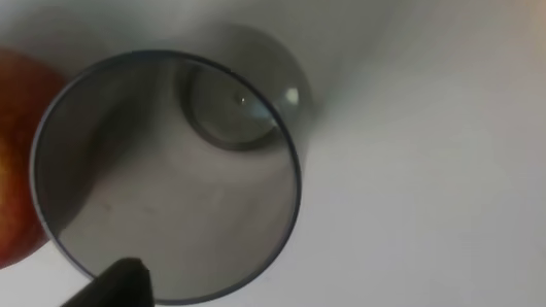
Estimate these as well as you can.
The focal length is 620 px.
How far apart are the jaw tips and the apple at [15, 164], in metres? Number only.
0.121
